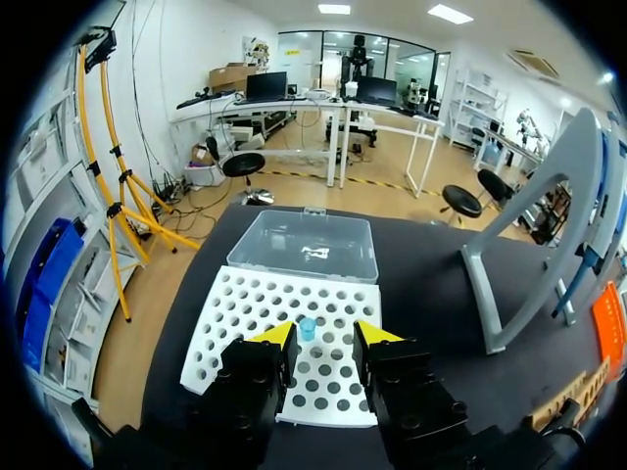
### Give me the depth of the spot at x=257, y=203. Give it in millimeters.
1560 millimeters

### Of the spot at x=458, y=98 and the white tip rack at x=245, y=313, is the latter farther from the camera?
Nope

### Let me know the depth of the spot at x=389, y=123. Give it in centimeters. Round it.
349 centimeters

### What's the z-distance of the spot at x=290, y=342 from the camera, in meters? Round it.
0.09 meters

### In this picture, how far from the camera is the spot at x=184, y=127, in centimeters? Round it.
159 centimeters

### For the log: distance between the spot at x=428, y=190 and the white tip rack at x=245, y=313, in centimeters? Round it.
216 centimeters

